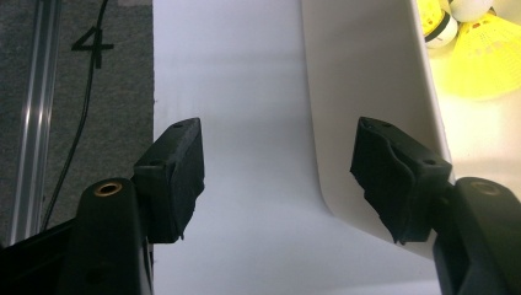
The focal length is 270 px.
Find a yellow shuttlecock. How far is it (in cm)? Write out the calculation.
Location: (483, 74)
Edge pixels: (482, 17), (482, 98)
Span in pixels = 98 − 17 = 81 px
Physical span ≈ 6.5 cm
Distance from the camera = focal length × physical span ÷ span in pixels = 270 × 6.5 ÷ 81 = 21.7 cm
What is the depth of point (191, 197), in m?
0.091
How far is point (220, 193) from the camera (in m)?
0.214
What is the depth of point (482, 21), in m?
0.209
